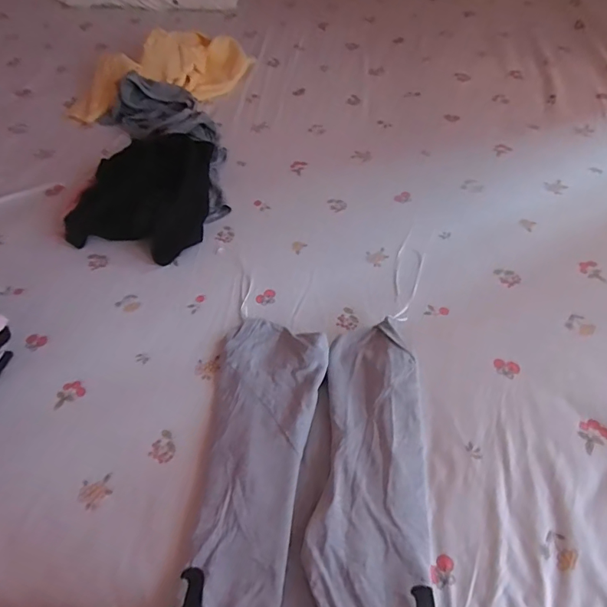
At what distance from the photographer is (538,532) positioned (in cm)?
44.7

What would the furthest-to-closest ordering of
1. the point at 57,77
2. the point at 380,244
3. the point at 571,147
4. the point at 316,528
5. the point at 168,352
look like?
the point at 57,77
the point at 571,147
the point at 380,244
the point at 168,352
the point at 316,528

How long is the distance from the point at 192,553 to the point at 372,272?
1.353 ft

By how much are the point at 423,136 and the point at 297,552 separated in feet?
2.312

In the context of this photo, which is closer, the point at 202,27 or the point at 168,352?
the point at 168,352

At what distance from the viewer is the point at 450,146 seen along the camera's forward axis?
81.5 cm

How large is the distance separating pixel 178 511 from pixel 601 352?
1.664ft

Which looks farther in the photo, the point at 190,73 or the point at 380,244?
the point at 190,73

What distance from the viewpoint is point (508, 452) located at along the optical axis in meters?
0.491

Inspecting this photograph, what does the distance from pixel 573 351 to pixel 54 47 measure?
1.186 meters

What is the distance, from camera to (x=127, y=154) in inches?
30.90

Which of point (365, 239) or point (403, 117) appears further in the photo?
point (403, 117)

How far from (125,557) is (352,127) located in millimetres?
758

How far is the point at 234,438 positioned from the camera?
505mm

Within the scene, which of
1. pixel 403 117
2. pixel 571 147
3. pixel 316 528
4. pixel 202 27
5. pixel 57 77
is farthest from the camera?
pixel 202 27

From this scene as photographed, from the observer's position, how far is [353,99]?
3.020 ft

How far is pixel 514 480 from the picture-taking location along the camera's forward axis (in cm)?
47.4

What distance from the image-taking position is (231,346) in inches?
22.94

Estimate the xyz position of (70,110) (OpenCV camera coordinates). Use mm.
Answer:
(-455, -377, 895)

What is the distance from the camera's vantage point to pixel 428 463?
0.493 m

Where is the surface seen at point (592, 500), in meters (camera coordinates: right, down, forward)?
(0.283, 0.192, 0.460)

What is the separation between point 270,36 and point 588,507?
3.628 feet

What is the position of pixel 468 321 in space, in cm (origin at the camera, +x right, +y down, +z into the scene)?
(21.3, 2.3, 60.1)
